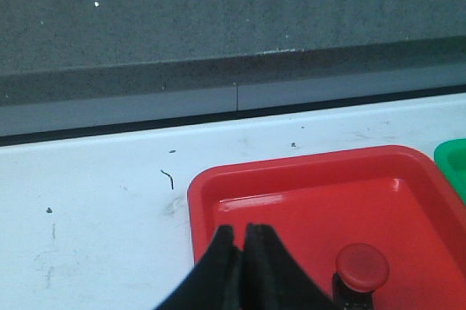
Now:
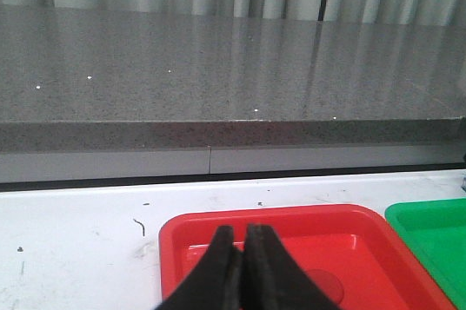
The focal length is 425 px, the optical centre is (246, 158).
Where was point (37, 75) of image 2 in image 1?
[40, 6]
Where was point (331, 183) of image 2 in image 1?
[372, 113]
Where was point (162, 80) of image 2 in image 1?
[177, 0]
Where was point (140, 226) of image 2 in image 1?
[168, 177]
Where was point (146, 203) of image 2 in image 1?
[172, 150]
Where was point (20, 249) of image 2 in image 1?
[49, 210]
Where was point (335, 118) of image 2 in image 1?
[379, 40]
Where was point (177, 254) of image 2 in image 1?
[208, 212]
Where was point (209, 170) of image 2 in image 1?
[237, 107]
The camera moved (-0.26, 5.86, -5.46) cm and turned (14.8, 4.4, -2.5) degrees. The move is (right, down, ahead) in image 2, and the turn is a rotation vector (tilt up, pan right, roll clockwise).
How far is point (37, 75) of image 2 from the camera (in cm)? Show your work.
Match in image 1: (40, 6)
Lens distortion: small
With the camera's turn undone = (40, 6) rotated by (-14.8, -4.4, 2.5) degrees = (16, 109)
Disparity in y = 109 - 75 = 34 px
Pixels from centre = 109 - 158 = -49 px
Depth = (focal length * move down - pixels from centre * move ahead) / disparity = (425 * 5.86 - (-49) * (-5.46)) / 34 = (2490.5 - 267.54) / 34 = 2222.96 / 34 = 65.4 cm
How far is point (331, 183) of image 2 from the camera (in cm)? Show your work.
Match in image 1: (372, 113)
Lens distortion: small
With the camera's turn undone = (372, 113) rotated by (-14.8, -4.4, 2.5) degrees = (337, 228)
Disparity in y = 228 - 183 = 45 px
Pixels from centre = 228 - 158 = 70 px
Depth = (focal length * move down - pixels from centre * move ahead) / disparity = (425 * 5.86 - 70 * (-5.46)) / 45 = (2490.5 - (-382.2)) / 45 = 2872.7 / 45 = 63.8 cm
